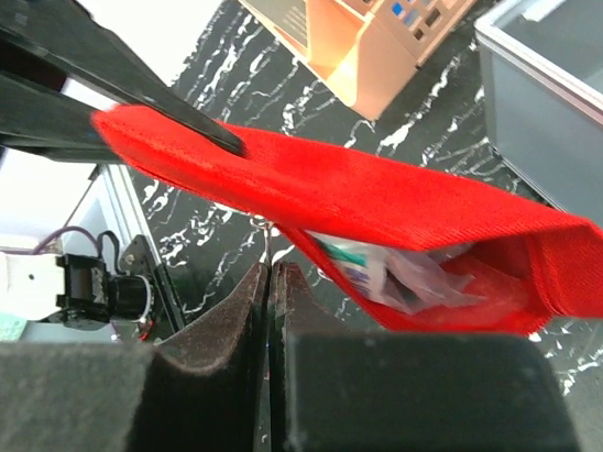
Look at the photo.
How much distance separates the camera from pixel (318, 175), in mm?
It's 149 mm away.
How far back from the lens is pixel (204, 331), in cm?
Looks like 8.2 cm.
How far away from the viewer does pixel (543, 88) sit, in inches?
Its depth is about 7.5 in.
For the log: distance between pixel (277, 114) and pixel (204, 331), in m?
They're about 0.454 m apart.
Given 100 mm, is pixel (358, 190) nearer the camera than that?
No.
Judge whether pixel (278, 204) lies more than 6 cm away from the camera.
Yes.
